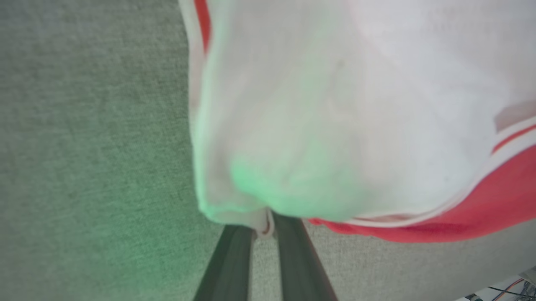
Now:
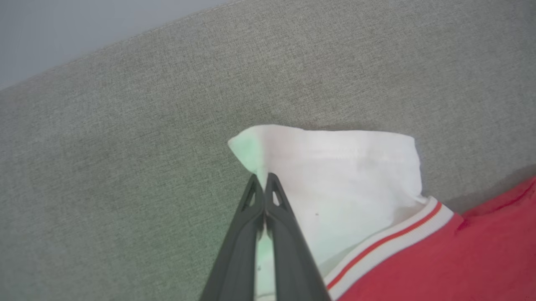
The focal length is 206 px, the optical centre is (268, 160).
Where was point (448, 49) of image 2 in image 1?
out of view
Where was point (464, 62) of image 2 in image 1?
out of view
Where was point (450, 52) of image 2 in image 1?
out of view
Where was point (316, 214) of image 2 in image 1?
out of view
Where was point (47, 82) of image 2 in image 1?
out of view
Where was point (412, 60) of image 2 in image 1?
out of view
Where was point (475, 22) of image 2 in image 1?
out of view
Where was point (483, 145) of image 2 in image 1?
out of view
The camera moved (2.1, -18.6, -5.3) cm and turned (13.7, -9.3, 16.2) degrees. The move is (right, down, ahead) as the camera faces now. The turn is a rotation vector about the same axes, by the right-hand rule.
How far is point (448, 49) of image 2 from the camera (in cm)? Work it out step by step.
In image 1: out of view, so can't triangulate
Estimated depth ~ 15.3 cm
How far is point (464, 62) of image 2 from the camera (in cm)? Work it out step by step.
In image 1: out of view, so can't triangulate
Estimated depth ~ 15.3 cm
